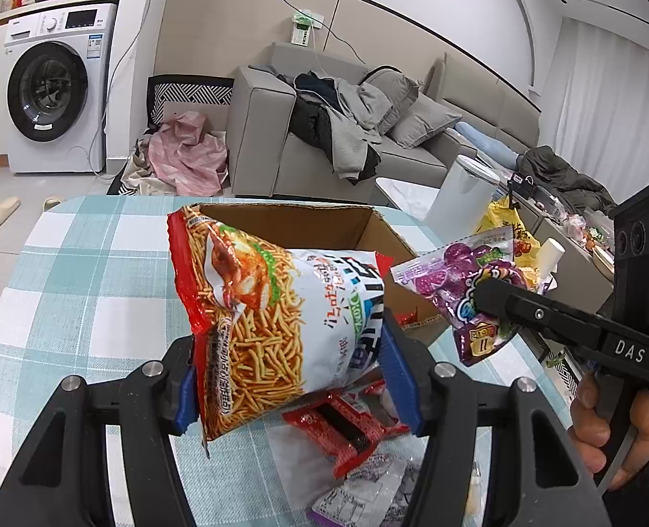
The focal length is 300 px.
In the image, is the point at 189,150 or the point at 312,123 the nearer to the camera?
the point at 312,123

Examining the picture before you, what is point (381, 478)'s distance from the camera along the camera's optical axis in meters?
0.162

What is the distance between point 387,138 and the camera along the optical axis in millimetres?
1554

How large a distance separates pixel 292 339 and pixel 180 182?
1237mm

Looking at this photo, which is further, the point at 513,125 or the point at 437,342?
the point at 513,125

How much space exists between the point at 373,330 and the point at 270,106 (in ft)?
3.626

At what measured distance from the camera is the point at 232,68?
1430 mm

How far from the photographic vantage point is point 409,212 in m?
0.831

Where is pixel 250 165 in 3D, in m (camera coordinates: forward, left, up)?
(1.164, 0.311, 0.412)

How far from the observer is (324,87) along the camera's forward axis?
50.87 inches

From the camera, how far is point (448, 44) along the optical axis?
5.492ft

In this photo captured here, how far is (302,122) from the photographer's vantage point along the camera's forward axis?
109.3cm

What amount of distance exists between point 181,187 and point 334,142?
68.4 cm

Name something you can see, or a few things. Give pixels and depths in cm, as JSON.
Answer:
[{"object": "noodle-snack bag", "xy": [278, 317], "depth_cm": 8.8}]

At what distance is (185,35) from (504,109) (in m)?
2.696

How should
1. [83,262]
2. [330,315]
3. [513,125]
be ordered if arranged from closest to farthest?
[330,315] < [83,262] < [513,125]

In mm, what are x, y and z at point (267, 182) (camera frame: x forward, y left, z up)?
(1253, 249, 355)

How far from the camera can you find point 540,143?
2586mm
